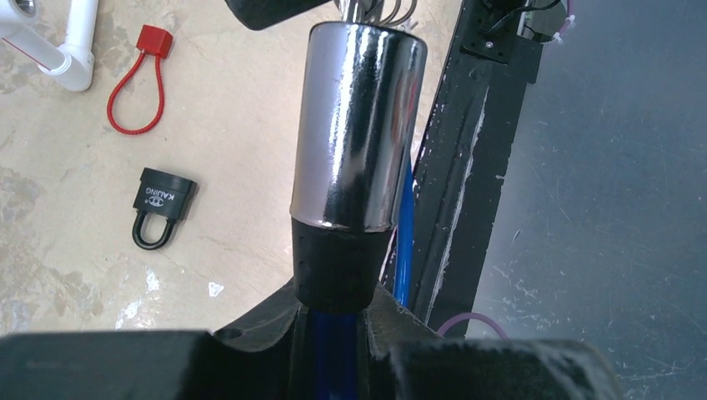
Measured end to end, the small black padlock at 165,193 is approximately 0.09 m.
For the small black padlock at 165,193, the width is 0.05 m.
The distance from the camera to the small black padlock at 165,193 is 0.39 m.
